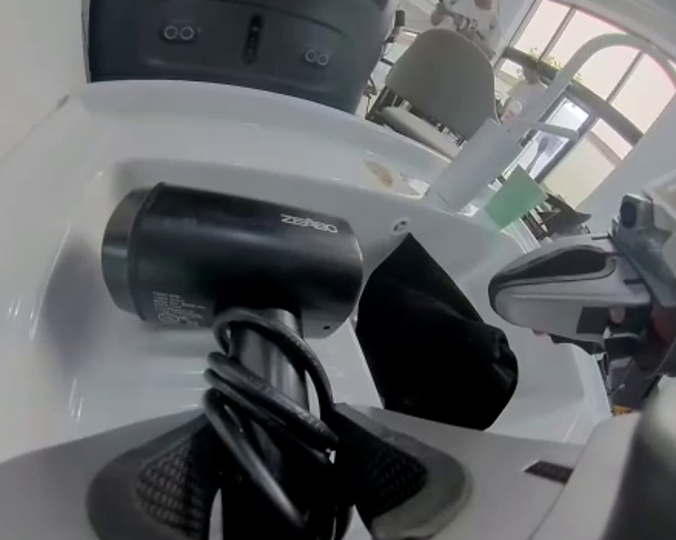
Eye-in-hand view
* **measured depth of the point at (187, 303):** 9.2cm.
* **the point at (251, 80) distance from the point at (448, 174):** 34.4cm.
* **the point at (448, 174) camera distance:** 28.7cm.
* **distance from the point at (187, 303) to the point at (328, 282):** 7.0cm.
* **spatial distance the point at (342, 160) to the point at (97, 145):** 21.1cm.
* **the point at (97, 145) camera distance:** 9.9cm.
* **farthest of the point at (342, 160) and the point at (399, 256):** The point at (399, 256).
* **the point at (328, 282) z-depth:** 11.5cm.
